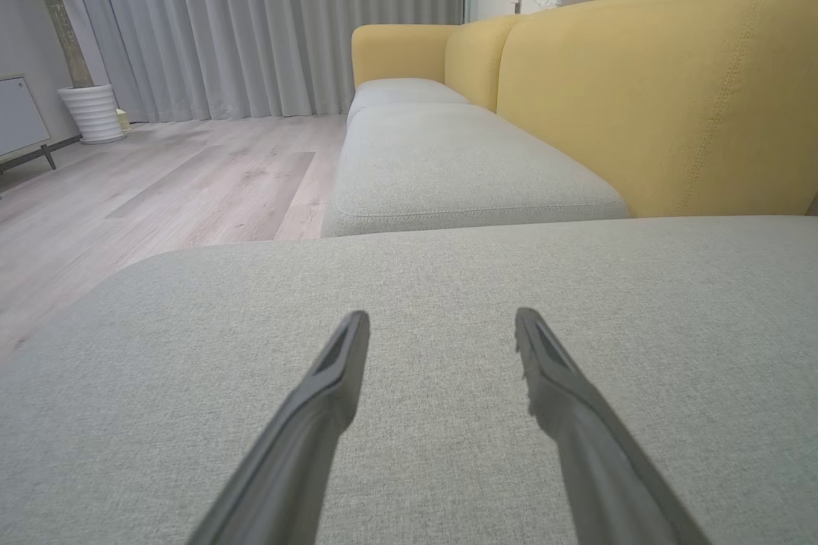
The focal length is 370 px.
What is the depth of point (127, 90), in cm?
305.6
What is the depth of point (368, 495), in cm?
18.8
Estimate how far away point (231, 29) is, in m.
2.97
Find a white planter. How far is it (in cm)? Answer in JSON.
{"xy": [93, 113], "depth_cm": 245.1}
